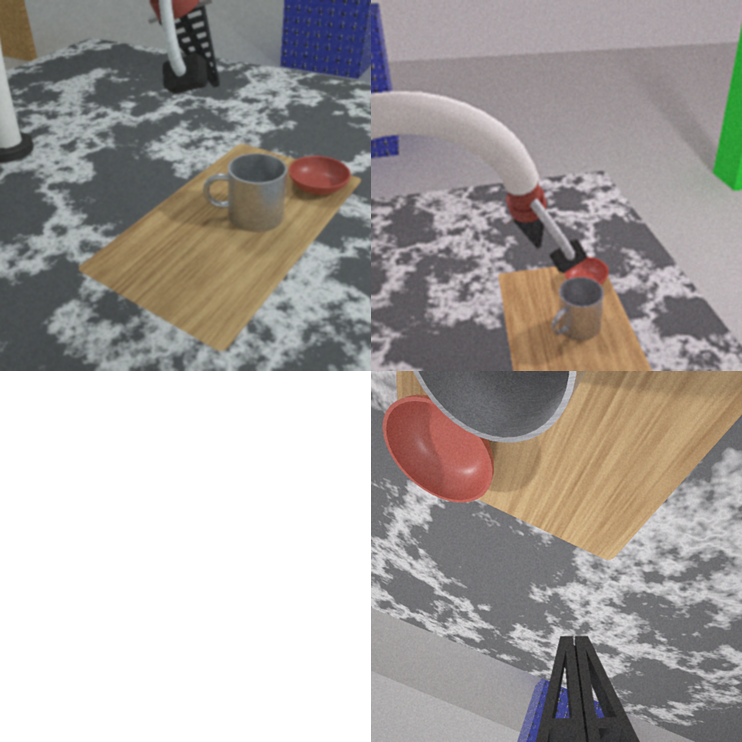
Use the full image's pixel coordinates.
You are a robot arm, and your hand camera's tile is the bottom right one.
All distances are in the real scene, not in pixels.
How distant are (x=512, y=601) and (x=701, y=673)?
0.28 meters

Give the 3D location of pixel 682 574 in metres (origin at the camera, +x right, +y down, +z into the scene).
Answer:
(0.125, 0.018, 0.341)

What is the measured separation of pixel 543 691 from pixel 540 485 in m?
2.19

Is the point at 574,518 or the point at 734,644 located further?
the point at 734,644

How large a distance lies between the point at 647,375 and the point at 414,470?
211 mm

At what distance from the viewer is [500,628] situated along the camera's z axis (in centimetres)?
55.8

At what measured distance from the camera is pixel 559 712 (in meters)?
2.22

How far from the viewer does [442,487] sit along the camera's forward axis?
0.31 meters

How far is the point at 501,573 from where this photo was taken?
0.43m

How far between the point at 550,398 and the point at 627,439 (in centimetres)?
7.7

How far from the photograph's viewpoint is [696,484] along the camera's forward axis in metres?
0.26

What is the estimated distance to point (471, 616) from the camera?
1.820 ft

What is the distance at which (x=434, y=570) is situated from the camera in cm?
47.4

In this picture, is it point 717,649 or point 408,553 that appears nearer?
point 717,649

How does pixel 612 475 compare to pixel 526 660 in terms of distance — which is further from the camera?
pixel 526 660

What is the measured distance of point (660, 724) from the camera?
2.217ft

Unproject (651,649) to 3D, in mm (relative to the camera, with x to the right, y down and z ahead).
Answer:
(130, 128, 468)
